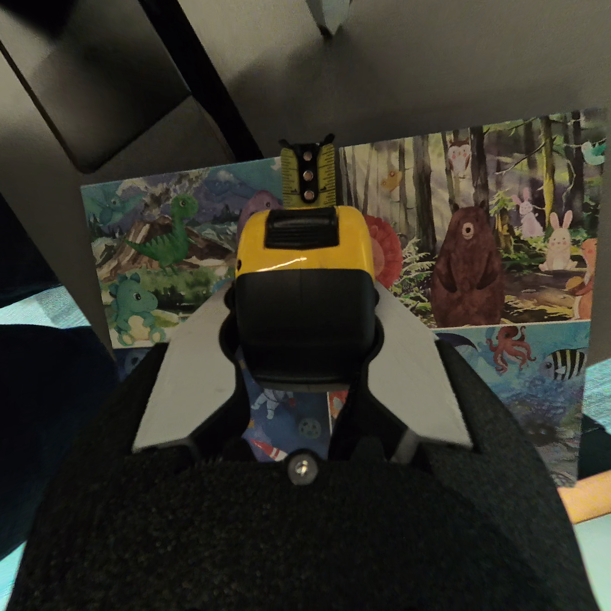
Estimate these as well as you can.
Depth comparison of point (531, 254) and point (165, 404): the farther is point (531, 254).
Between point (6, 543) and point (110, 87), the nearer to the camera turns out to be point (110, 87).
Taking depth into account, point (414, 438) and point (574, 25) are 9 in apart.
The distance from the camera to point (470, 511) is 2 in.
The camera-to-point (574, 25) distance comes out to 5 in.
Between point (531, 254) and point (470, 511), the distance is 6 in.
